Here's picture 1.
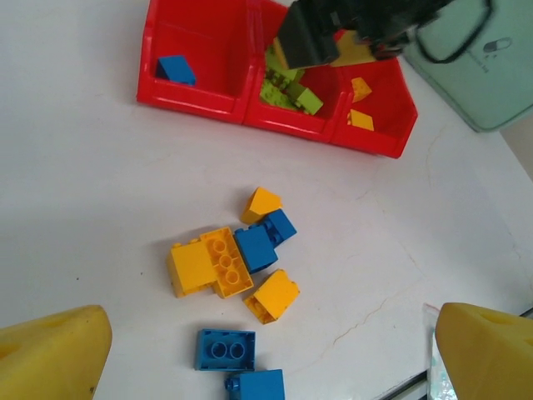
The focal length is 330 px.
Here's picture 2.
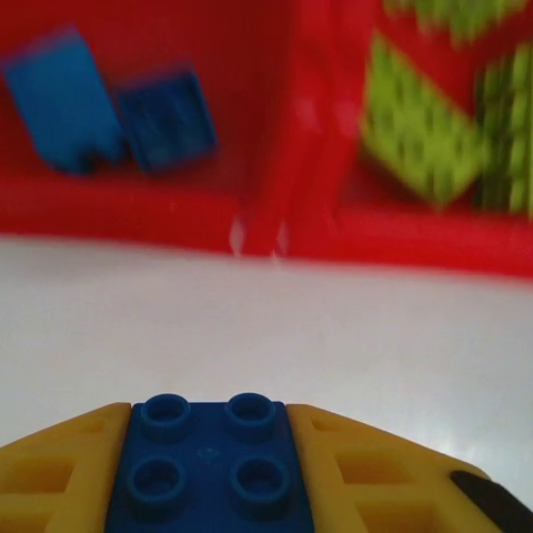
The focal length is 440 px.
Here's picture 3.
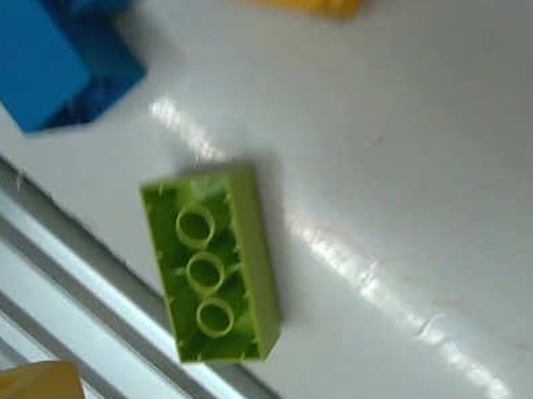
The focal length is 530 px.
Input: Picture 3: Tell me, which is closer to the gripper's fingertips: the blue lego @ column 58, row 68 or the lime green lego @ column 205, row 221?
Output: The lime green lego
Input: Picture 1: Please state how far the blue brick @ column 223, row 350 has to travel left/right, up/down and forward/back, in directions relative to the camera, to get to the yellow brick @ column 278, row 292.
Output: 0.049 meters right; 0.042 meters up; 0.028 meters forward
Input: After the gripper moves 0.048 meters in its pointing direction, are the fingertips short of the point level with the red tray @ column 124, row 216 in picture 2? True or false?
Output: True
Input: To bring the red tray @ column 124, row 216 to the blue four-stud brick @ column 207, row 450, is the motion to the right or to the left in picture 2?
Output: Right
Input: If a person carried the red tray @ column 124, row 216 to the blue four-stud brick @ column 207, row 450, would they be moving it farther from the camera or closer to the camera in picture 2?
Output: Closer
